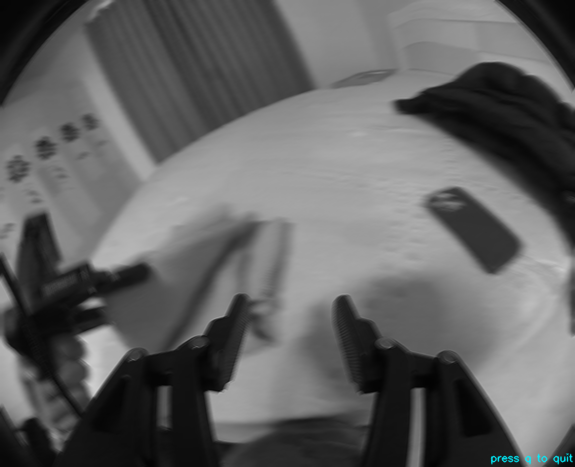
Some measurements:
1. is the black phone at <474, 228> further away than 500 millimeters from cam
No
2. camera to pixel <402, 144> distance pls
390 millimeters
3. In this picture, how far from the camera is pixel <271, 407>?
158 millimeters
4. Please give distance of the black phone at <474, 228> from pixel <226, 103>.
2226 millimeters
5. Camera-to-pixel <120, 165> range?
1877 millimeters
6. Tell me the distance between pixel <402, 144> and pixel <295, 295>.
380 millimeters
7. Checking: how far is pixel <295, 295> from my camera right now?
238 millimeters
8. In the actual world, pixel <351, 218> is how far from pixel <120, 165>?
2740 millimeters
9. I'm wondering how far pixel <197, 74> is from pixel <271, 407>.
2356 millimeters
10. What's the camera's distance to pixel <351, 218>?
293 millimeters
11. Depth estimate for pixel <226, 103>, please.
1765 millimeters
